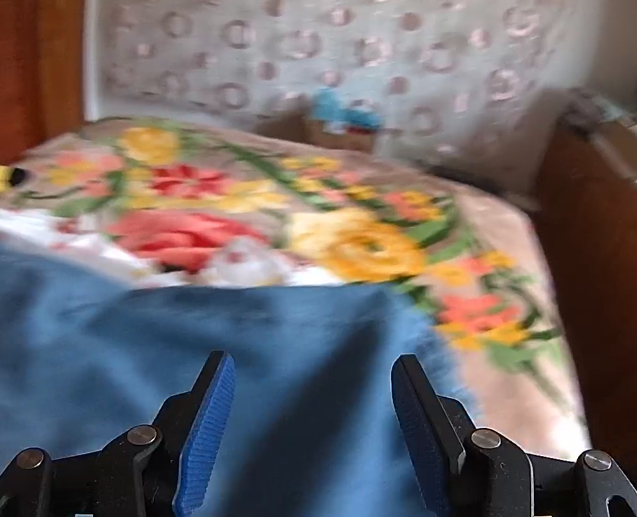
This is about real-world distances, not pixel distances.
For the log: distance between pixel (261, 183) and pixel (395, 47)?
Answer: About 3.6 ft.
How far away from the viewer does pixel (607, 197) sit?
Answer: About 4.0 ft.
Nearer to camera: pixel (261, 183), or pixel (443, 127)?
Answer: Pixel (261, 183).
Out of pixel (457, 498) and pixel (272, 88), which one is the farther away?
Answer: Pixel (272, 88).
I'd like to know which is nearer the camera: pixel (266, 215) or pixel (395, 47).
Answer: Pixel (266, 215).
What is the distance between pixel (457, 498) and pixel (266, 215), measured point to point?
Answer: About 3.0 ft.
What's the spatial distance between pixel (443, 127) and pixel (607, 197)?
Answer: About 2.8 ft.
